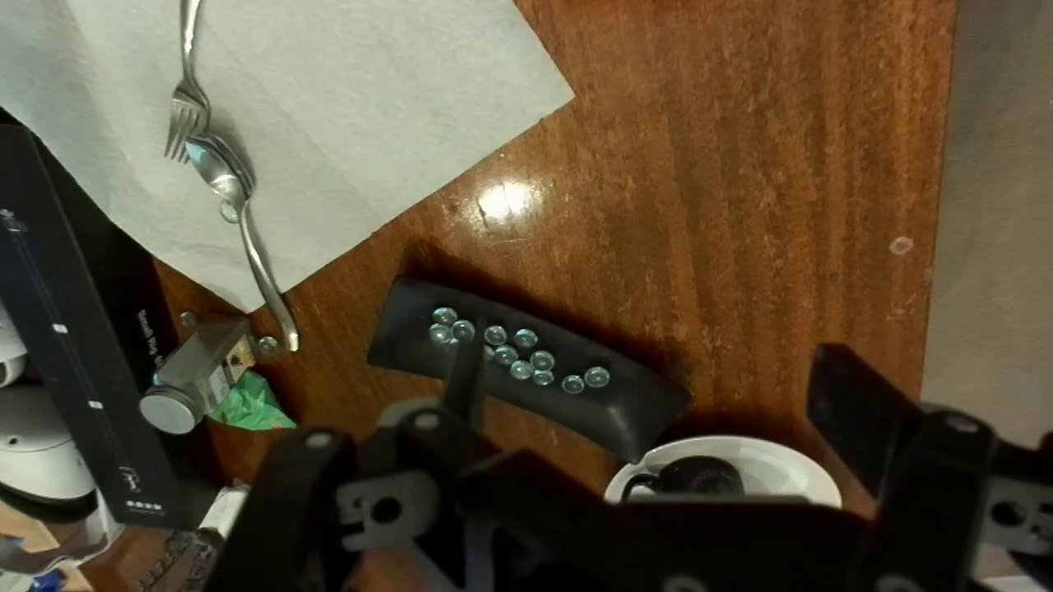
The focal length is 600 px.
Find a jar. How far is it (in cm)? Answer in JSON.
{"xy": [210, 358], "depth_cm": 48.9}
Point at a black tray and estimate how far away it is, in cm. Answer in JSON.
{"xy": [609, 406], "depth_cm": 51.5}
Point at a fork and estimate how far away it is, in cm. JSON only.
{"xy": [188, 93], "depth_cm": 41.7}
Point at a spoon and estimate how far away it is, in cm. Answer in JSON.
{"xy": [215, 169], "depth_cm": 43.7}
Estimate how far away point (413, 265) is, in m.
0.489
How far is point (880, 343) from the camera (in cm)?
48.5
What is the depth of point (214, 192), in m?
0.465
